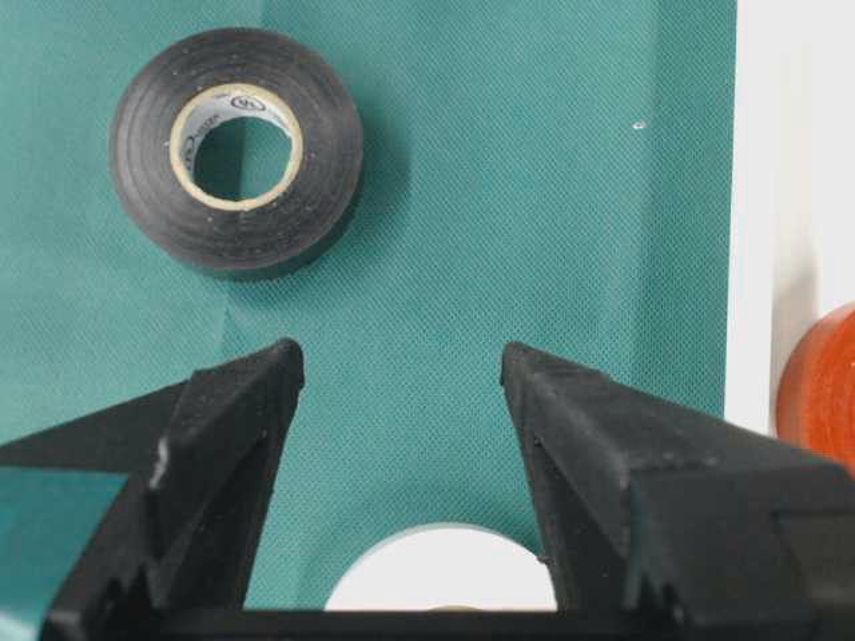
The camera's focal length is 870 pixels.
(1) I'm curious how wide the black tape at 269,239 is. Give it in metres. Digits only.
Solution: 0.069
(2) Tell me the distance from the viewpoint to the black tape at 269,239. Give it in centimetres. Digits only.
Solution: 23.6
